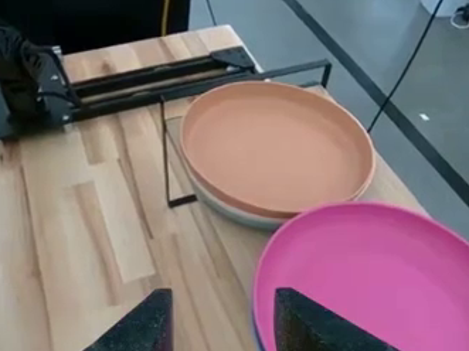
1. left or right to line up w/ the pink plate at [394, 302]?
Right
2. Would the gripper still be short of the pink plate at [394, 302] after advancing 27 centimetres in the direction it points? (Y/N)
N
